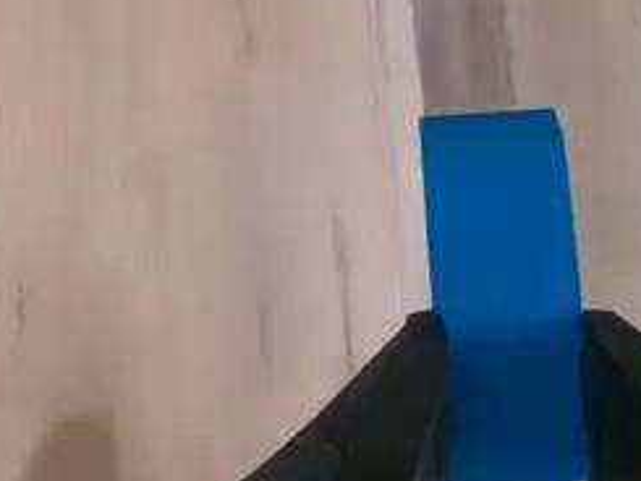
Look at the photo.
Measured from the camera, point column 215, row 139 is 15.6cm away.
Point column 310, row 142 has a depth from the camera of 15.3cm.
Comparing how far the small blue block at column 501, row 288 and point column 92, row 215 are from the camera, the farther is point column 92, row 215.
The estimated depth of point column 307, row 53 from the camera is 15.6cm.
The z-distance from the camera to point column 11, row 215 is 15.9cm.
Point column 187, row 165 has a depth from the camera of 15.6cm.
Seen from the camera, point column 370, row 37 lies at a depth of 15.5cm.
